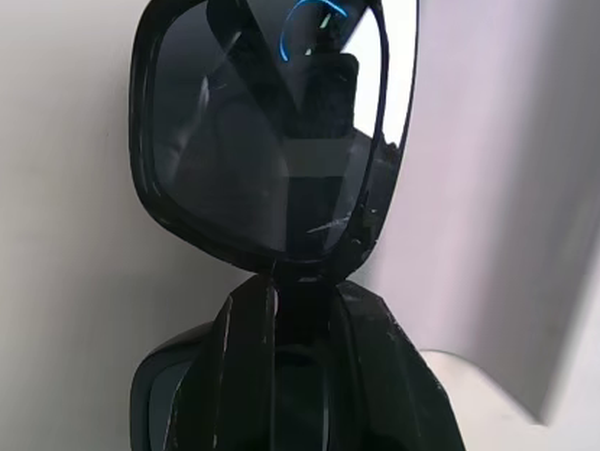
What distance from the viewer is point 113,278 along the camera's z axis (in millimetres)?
176

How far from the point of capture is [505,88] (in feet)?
0.705

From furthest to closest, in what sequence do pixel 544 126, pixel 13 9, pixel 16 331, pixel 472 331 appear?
pixel 472 331 → pixel 544 126 → pixel 16 331 → pixel 13 9

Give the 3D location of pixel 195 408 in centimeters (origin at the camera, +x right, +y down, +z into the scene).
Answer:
(-1.6, 2.8, 8.5)

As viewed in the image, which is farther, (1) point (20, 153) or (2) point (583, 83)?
(2) point (583, 83)

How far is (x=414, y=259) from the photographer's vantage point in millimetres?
225

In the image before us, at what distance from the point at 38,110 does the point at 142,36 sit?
0.061 m

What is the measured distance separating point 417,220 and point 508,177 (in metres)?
0.042

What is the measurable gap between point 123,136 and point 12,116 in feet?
0.100

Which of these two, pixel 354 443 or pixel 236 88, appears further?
pixel 236 88

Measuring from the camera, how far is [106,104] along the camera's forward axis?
15.8 cm

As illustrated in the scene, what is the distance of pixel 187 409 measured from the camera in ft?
0.281

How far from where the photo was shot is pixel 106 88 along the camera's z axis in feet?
0.514

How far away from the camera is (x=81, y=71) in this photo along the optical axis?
152mm

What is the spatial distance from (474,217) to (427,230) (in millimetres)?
22

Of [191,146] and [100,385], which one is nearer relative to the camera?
[191,146]

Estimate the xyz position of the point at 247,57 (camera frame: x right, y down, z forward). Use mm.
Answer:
(-10, -31, 108)

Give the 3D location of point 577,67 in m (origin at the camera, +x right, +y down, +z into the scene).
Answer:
(0.085, -0.049, 0.189)

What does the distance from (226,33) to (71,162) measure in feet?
0.248

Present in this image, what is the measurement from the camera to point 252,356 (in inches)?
3.75

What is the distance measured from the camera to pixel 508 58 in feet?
0.691

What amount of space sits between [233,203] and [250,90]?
0.022m

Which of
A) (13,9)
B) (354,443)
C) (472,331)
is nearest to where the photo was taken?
(354,443)
